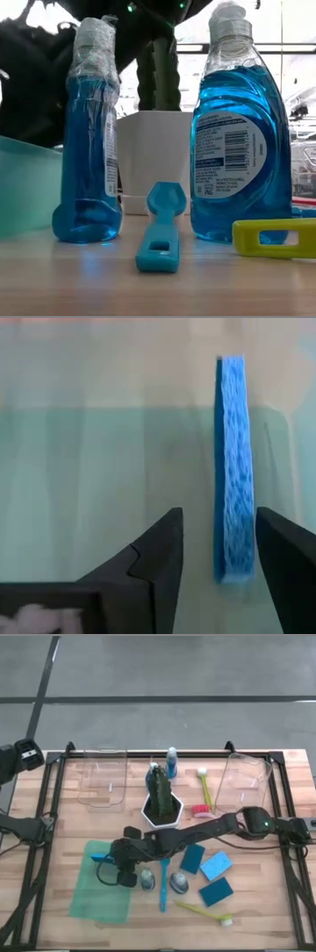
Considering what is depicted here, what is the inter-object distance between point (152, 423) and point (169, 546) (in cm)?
14.6

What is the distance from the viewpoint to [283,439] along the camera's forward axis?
18.4 cm

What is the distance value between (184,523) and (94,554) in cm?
5.8

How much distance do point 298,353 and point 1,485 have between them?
0.238 m

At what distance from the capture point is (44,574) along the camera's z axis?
183 mm

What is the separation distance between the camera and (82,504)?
0.642 feet

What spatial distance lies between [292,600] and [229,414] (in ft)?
0.260

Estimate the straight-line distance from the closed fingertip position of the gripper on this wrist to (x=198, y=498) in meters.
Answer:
0.074

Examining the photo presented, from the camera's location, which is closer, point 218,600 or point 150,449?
point 218,600

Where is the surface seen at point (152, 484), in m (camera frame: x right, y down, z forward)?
(-0.003, 0.005, 0.191)

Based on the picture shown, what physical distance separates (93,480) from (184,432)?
2.76 inches

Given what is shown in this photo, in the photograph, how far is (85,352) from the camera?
0.249m

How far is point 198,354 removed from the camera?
22.6 cm

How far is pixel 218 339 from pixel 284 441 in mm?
105

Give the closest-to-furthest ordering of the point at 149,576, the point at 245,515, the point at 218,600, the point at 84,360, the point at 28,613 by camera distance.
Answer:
the point at 28,613 → the point at 149,576 → the point at 245,515 → the point at 218,600 → the point at 84,360

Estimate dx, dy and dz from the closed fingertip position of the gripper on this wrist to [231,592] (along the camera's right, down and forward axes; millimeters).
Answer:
(15, 48, 49)

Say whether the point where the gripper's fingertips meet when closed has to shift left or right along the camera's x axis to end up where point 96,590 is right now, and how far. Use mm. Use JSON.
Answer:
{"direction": "left", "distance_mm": 33}

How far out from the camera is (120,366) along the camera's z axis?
0.773 feet

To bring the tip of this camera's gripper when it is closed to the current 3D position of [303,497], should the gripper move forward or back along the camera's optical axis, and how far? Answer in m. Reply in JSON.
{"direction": "forward", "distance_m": 0.060}

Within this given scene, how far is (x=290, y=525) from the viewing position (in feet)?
0.270

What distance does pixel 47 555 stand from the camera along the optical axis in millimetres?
187

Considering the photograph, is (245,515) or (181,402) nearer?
(245,515)

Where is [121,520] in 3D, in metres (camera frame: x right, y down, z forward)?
(-0.022, 0.028, 0.186)

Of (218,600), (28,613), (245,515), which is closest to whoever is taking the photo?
(28,613)

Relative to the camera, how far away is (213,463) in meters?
0.188

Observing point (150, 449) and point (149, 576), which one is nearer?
point (149, 576)

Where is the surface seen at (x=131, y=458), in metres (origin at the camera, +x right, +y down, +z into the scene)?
(-0.017, -0.013, 0.202)
